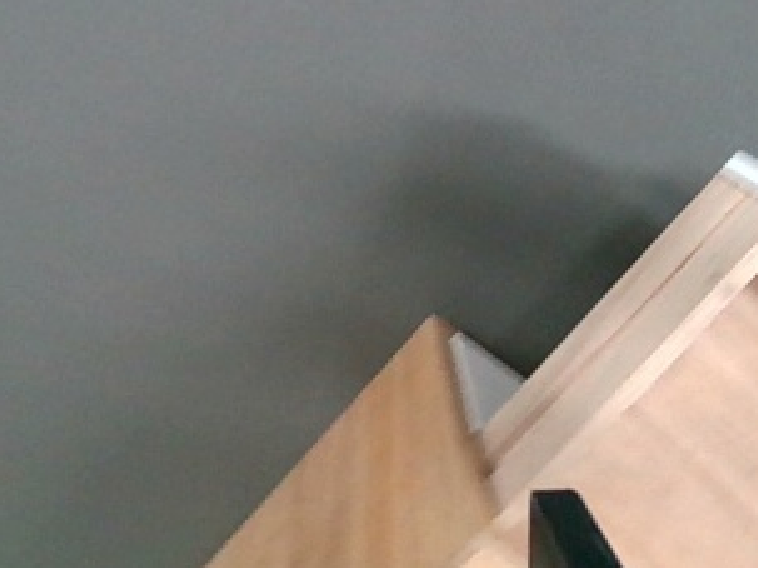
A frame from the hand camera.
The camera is 51 cm above the table.
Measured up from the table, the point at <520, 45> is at 0 cm.
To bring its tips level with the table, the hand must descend 37 cm.
